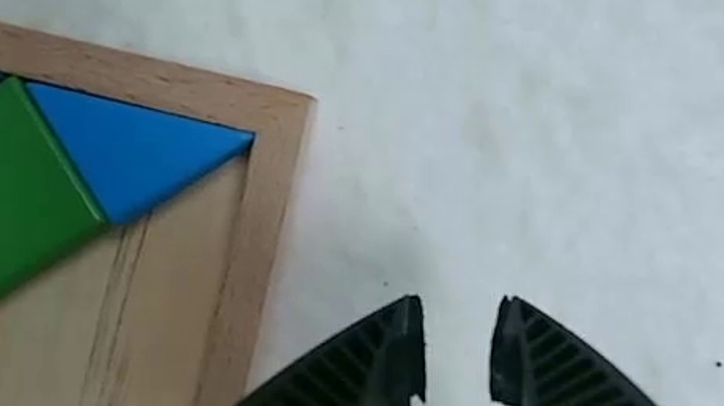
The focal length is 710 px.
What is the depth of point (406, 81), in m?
0.15
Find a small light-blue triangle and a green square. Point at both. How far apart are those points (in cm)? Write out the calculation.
Small light-blue triangle: pixel (136, 155), depth ≈ 14.2 cm
Green square: pixel (14, 205), depth ≈ 14.1 cm
Offset in the image plane ≈ 2.6 cm
Depth offset = 14.2 − 14.1 = 0.1 cm
Total distance = √(offset in the image plane² + depth offset²) = √(2.6² + 0.1²) = 2.6 cm
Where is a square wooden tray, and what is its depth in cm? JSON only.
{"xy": [81, 381], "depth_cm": 15.2}
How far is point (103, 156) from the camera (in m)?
0.14
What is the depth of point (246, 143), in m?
0.15
